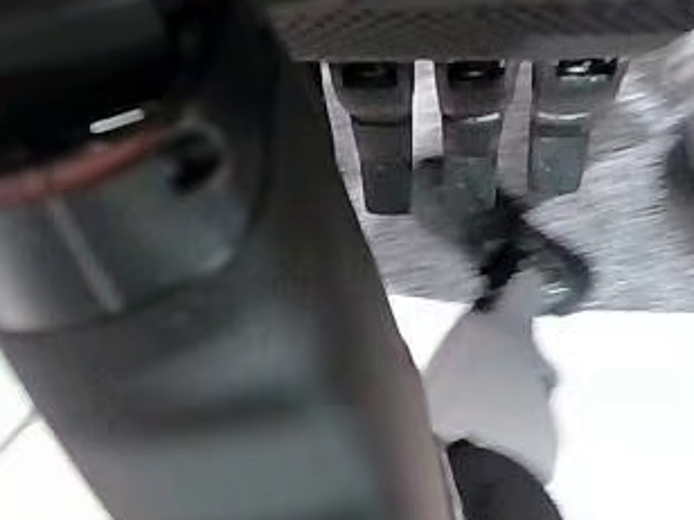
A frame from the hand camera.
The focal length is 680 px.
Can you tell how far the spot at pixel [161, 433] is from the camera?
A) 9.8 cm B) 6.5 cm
B
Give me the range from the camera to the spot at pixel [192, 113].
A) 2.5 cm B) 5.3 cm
B
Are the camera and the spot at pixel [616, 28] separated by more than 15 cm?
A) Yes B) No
B
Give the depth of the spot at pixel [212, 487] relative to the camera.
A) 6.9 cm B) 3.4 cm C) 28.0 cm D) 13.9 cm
A
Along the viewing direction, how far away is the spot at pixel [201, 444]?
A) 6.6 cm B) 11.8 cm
A
